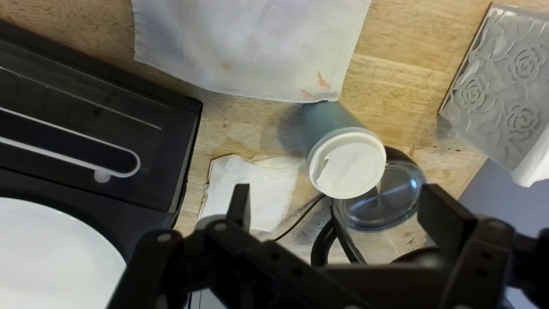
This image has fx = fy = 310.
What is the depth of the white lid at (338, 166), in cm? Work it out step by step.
Actual span: about 8.7 cm
Opposite edges: (310, 179), (384, 148)
Apparent span = sqrt((384 - 310)^2 + (179 - 148)^2) = 80 px
Distance = focal length * actual span / apparent span = 310 * 8.7 / 80 = 33.7 cm
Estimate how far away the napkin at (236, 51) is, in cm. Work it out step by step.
Actual span: about 27.6 cm
Opposite edges: (134, 51), (353, 51)
Apparent span = 353 - 134 = 219 px
Distance = focal length * actual span / apparent span = 310 * 27.6 / 219 = 39.1 cm
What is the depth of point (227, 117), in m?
0.456
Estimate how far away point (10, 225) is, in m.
0.252
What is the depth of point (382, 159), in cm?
34.2
